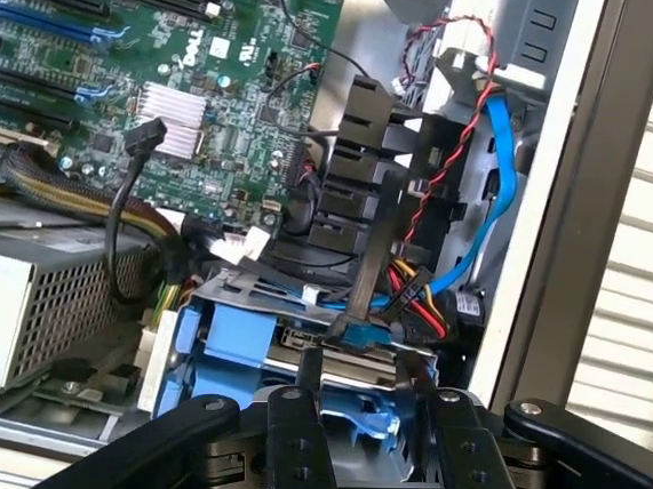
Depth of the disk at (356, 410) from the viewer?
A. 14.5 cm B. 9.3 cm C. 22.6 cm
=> C.
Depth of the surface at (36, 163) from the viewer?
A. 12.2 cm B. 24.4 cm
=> B.
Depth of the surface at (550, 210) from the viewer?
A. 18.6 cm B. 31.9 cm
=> A.
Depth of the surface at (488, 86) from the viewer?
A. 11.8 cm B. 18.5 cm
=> B.
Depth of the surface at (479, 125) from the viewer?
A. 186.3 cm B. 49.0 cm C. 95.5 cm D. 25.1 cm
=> D.
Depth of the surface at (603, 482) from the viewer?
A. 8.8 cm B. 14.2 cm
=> A.
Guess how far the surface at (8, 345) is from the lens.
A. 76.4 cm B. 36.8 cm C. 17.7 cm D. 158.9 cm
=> C.
